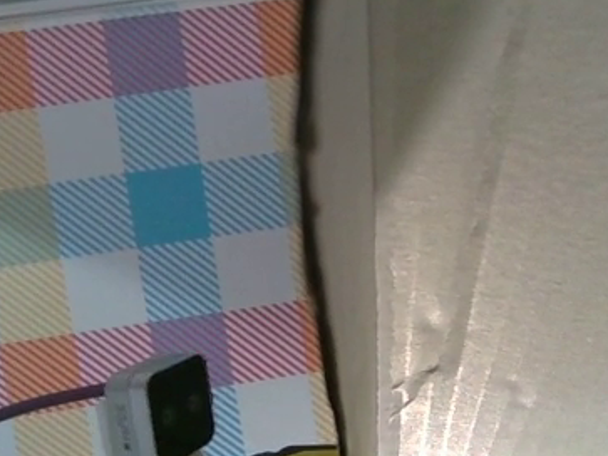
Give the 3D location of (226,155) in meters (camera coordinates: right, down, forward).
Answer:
(-0.088, -0.084, 0.773)

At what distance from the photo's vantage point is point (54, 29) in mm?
772

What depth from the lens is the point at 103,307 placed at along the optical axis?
2.547ft

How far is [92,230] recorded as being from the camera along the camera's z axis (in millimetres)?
776

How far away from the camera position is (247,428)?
0.777 meters

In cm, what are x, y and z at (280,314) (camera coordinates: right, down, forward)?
(-2.6, 10.2, 77.4)

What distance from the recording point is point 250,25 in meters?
0.770

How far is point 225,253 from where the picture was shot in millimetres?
774

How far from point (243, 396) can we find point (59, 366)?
0.707ft

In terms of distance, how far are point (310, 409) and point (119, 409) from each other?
52.0cm

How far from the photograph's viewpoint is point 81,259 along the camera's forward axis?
0.776 m

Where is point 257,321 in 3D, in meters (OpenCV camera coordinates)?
(-0.054, 0.109, 0.774)

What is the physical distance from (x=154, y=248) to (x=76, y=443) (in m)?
0.246

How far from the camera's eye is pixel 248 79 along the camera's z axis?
771 mm

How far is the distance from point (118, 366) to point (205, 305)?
12.3 cm

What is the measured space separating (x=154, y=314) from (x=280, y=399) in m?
0.177

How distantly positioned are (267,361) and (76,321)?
0.225m

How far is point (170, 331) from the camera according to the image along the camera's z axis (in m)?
0.776
